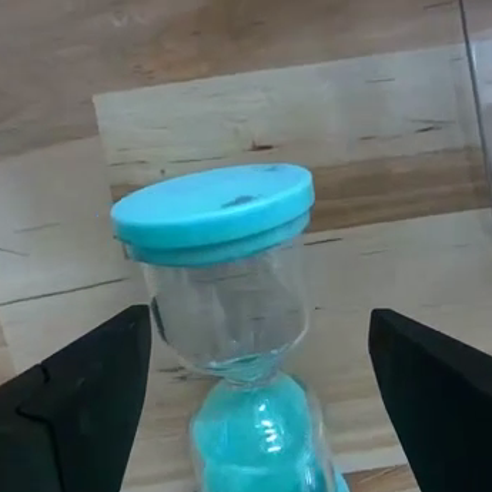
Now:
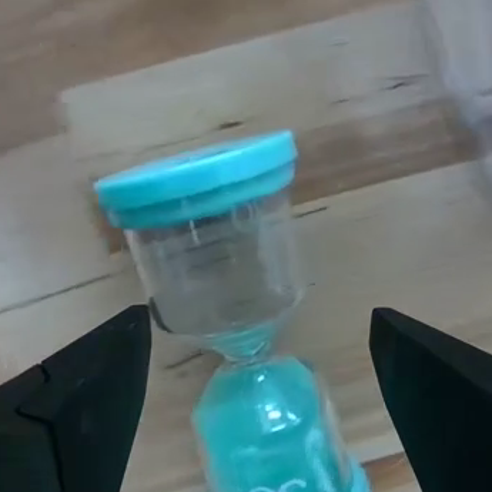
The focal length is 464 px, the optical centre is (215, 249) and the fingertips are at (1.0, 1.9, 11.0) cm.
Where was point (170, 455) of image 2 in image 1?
[164, 450]
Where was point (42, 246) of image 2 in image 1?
[61, 243]
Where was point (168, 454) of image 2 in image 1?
[163, 448]
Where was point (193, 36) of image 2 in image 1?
[237, 55]
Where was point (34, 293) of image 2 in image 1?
[50, 287]
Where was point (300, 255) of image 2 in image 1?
[309, 281]
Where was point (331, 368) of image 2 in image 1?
[329, 386]
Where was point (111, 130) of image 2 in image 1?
[142, 139]
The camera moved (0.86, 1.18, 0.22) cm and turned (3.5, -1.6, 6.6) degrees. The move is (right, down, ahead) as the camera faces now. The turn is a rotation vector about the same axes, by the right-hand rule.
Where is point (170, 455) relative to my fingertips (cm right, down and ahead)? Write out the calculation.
Match in image 1: (164, 450)
Lens distortion: small
With the camera's turn undone = (164, 450) rotated by (-3.5, 1.6, -6.6) degrees = (201, 488)
Disparity in y = 488 - 455 = 33 px
Pixels from centre = 488 - 249 = 239 px
Depth = (focal length × move down - pixels from centre × move ahead) / disparity = (464 × 1.18 - 239 × 0.22) / 33 = (547.52 - 52.58) / 33 = 494.94 / 33 = 15.0 cm
Right of the camera = (x - centre x) × depth / focal length = (170 - 215) × 15.0 / 464 = -1.5 cm
Down from the camera = (y - centre y) × depth / focal length = (455 - 249) × 15.0 / 464 = 6.7 cm
Offset = (right, down, depth) - fingertips = (-1.5, 6.7, 15.0) - (1.0, 1.9, 11.0) = (-2.5, 4.8, 4.0) cm
Between the fingers? no
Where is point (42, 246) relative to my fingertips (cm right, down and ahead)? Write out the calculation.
Match in image 1: (61, 243)
Lens distortion: small
With the camera's turn undone = (61, 243) rotated by (-3.5, 1.6, -6.6) degrees = (77, 288)
Disparity in y = 288 - 246 = 42 px
Pixels from centre = 288 - 249 = 39 px
Depth = (focal length × move down - pixels from centre × move ahead) / disparity = (464 × 1.18 - 39 × 0.22) / 42 = (547.52 - 8.58) / 42 = 538.94 / 42 = 12.8 cm
Right of the camera = (x - centre x) × depth / focal length = (42 - 215) × 12.8 / 464 = -4.8 cm
Down from the camera = (y - centre y) × depth / focal length = (246 - 249) × 12.8 / 464 = -0.1 cm
Offset = (right, down, depth) - fingertips = (-4.8, -0.1, 12.8) - (1.0, 1.9, 11.0) = (-5.8, -2.0, 1.8) cm
Between the fingers? no
